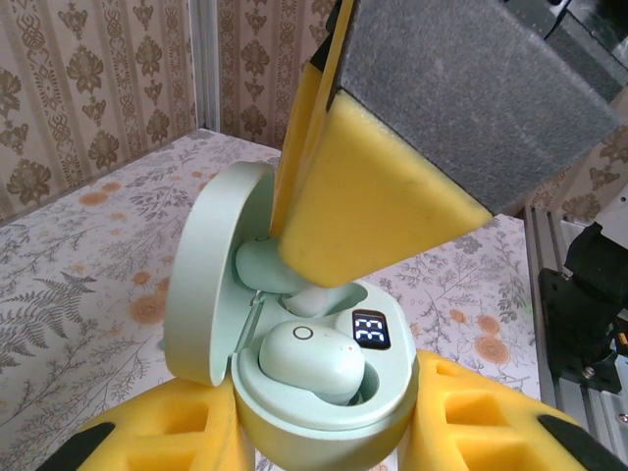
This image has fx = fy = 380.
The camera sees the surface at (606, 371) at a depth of 43.0cm.
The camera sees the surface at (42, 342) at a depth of 38.5cm.
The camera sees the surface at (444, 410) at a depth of 7.1cm.
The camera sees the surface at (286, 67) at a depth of 79.1cm.
